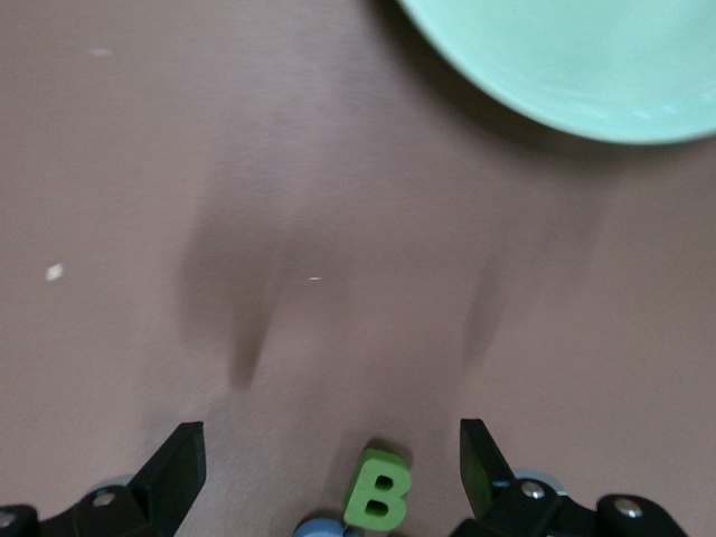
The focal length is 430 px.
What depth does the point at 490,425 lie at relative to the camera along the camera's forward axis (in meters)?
0.186

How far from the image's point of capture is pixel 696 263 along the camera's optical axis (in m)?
0.182

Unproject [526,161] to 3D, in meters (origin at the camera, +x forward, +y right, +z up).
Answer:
(0.170, 0.065, 0.043)

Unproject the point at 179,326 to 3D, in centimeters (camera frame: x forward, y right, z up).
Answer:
(17.0, -7.1, -2.2)

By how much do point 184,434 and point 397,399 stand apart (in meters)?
0.084

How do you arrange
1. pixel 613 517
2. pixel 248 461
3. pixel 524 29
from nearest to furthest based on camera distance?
pixel 613 517 < pixel 524 29 < pixel 248 461

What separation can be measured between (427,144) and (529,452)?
0.459 feet

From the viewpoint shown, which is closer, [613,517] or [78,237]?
[613,517]

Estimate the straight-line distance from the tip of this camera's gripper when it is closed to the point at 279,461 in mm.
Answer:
36

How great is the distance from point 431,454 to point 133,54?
0.196 m

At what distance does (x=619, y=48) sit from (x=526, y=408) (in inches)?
5.86

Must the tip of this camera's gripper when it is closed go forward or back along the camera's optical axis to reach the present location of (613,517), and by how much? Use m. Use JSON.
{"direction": "back", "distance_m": 0.072}

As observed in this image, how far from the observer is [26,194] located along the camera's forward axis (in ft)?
0.522

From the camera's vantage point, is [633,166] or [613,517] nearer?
[613,517]

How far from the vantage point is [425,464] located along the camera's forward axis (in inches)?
7.37

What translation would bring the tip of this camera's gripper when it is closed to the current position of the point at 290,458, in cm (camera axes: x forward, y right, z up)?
(1.8, -1.9, -1.9)

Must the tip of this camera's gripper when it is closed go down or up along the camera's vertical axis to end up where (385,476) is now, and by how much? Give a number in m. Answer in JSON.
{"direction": "down", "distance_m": 0.030}

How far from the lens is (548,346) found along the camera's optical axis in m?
0.183

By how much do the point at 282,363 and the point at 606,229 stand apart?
0.143 m

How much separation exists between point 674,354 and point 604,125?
0.107 meters

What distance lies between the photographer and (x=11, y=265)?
0.162 m

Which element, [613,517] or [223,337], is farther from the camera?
[223,337]

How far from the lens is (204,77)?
0.518 feet

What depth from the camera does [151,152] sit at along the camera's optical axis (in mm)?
160

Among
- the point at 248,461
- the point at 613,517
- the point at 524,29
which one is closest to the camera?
the point at 613,517

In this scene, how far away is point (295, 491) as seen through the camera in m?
0.184

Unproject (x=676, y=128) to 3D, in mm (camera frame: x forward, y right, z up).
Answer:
(155, 114, 51)
